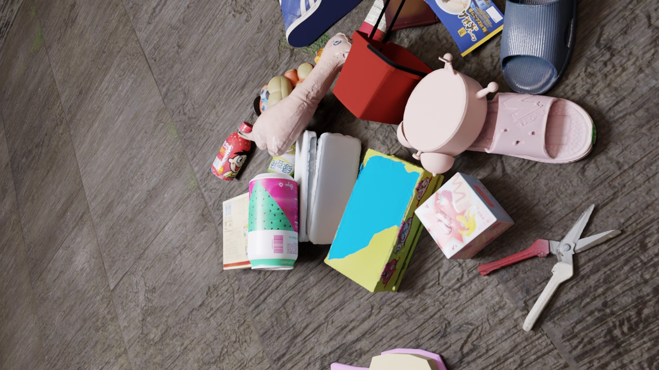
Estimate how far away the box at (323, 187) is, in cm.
89.4
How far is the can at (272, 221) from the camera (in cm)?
84.5
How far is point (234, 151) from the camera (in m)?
1.05
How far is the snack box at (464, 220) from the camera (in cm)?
71.3
